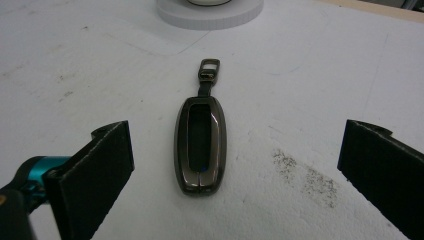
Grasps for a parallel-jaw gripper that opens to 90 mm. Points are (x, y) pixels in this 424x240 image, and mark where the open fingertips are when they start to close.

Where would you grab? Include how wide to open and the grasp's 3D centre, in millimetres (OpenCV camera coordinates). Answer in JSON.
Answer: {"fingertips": [[168, 113], [234, 110]], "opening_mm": 61, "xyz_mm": [-9, -7, 199]}

